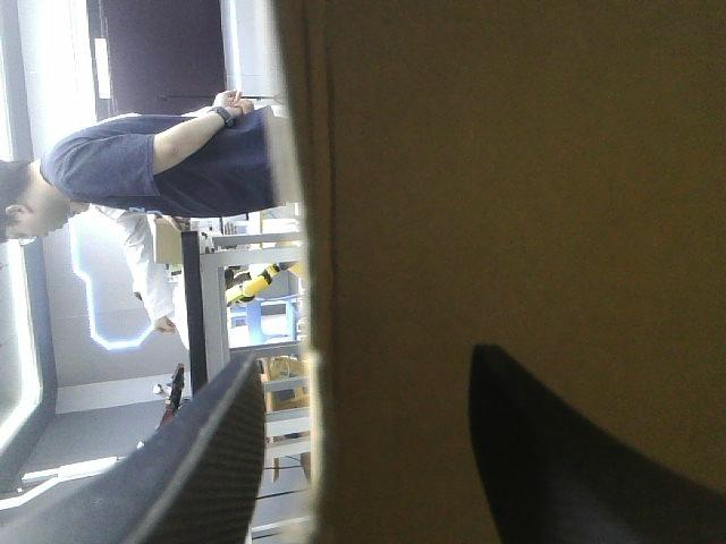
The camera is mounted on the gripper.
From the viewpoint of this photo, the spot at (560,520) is 7.2 centimetres away.
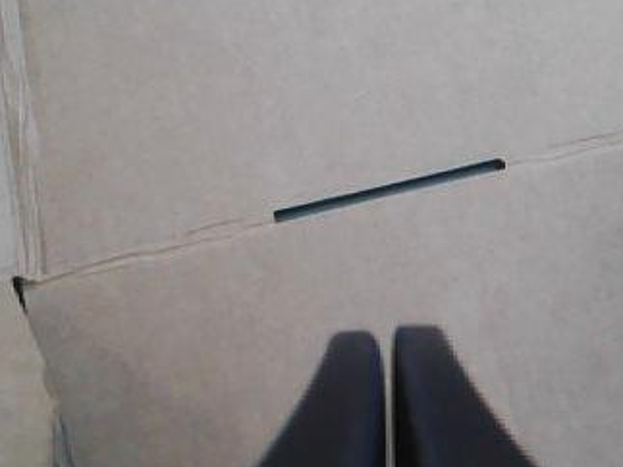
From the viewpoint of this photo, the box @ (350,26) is 24.3 centimetres away.
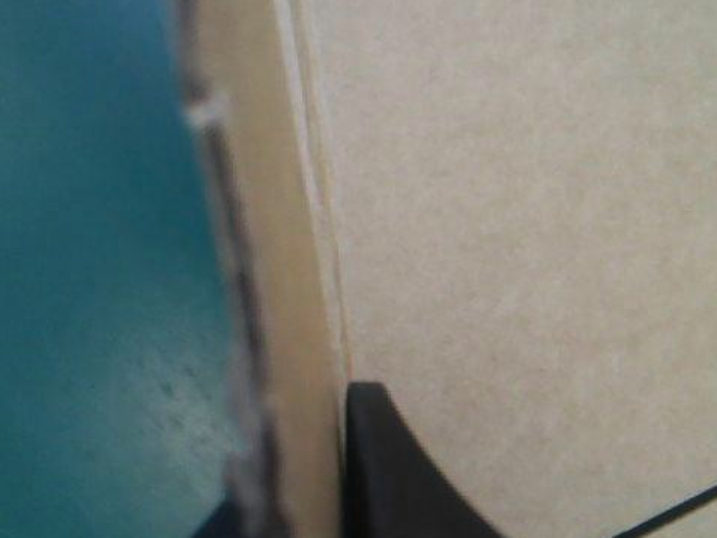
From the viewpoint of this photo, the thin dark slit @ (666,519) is 24.6 centimetres away.
